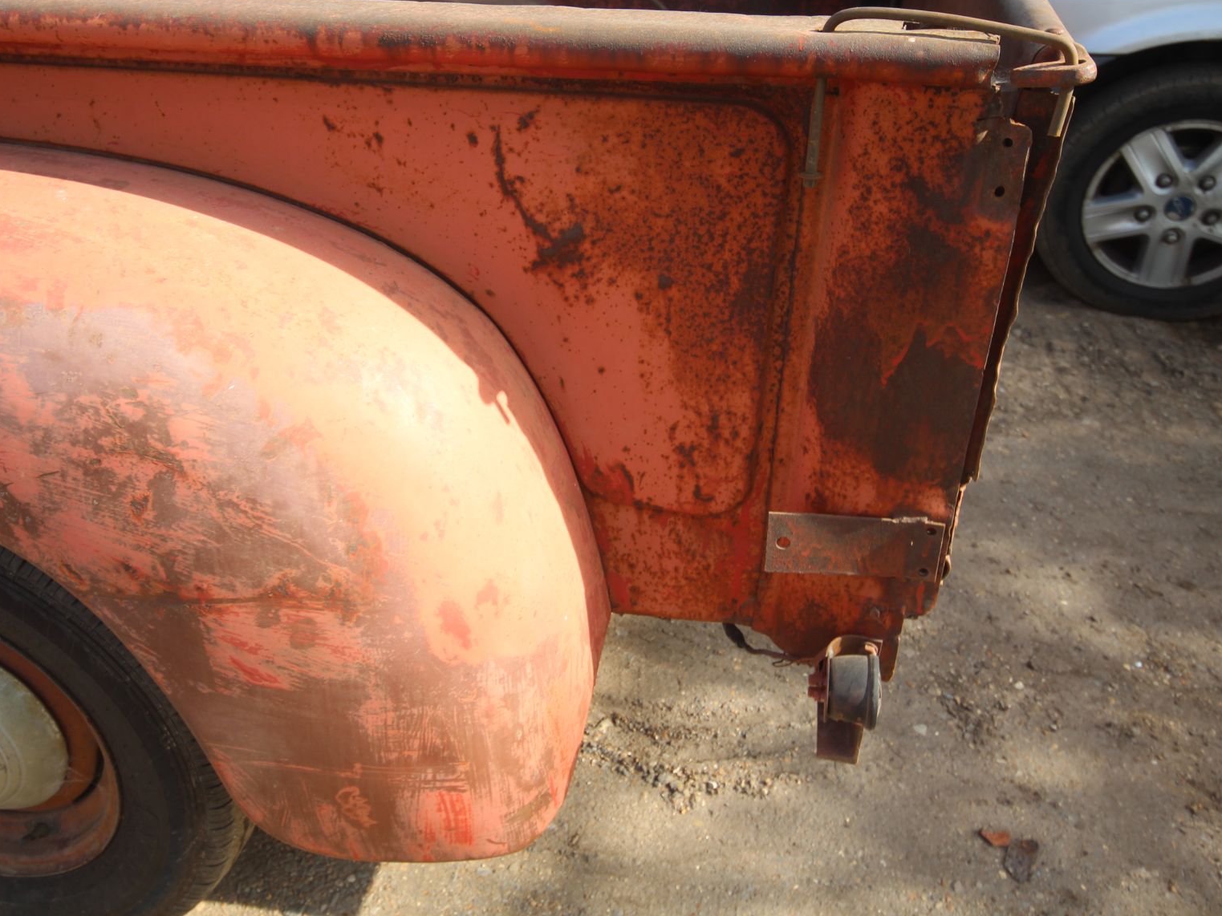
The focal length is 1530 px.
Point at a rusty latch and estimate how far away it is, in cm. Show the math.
Location: (989, 28)
Edge pixels: (835, 13), (1079, 68)
Apparent span = sqrt((1079 - 835)^2 + (68 - 13)^2) = 250 px
True span: about 21.8 cm
Distance = focal length * true span / apparent span = 1530 * 21.8 / 250 = 133.4 cm
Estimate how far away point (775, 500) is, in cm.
153.8
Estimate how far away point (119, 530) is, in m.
1.37
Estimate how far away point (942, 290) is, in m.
1.41
